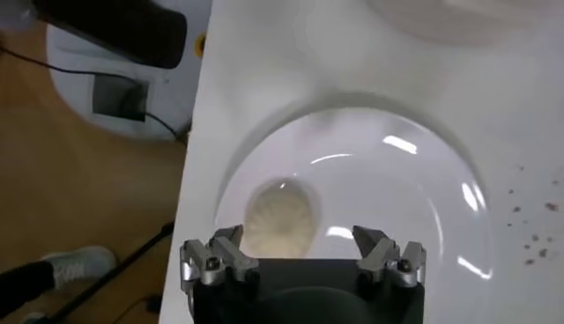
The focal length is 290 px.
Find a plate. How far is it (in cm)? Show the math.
Position in the image: (386, 179)
Opposite edges: (256, 147), (490, 254)
Apparent size = √((490 − 256)² + (254 − 147)²) = 257 px
Real size ≈ 29.8 cm
Distance from the camera = focal length × real size / apparent size = 290 × 29.8 / 257 = 33.6 cm
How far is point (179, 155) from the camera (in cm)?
108.2
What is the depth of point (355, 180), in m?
0.336
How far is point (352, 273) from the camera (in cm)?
15.3
